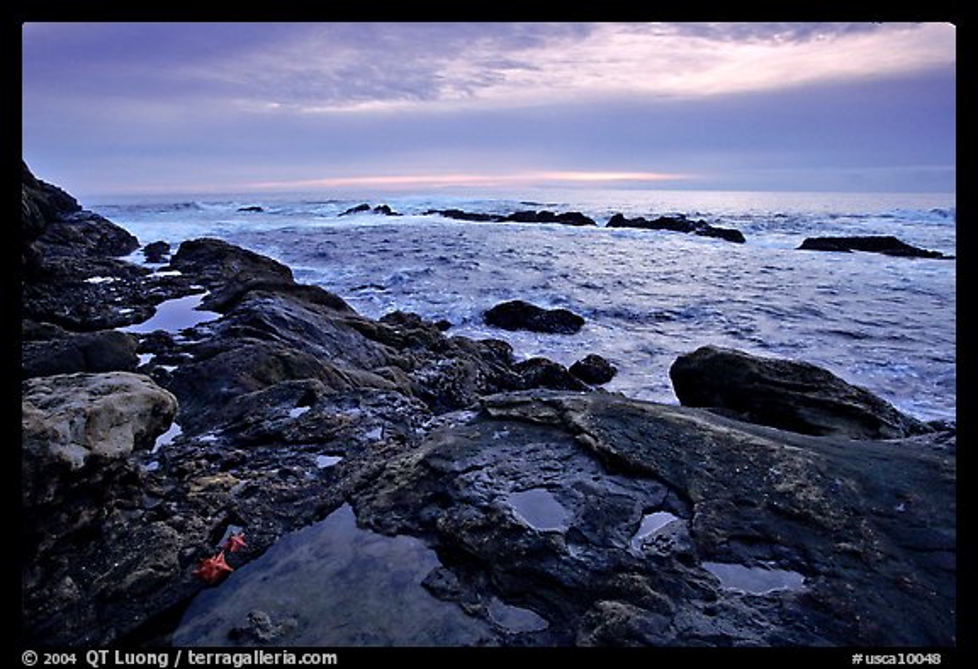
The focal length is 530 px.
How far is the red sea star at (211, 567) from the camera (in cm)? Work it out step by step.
Edges: (195, 574), (227, 558)
Real size ≈ 21.5 cm
Apparent size = √((227 - 195)² + (574 - 558)²) = 36 px
Depth = focal length · real size / apparent size = 530 · 21.5 / 36 = 316.5 cm
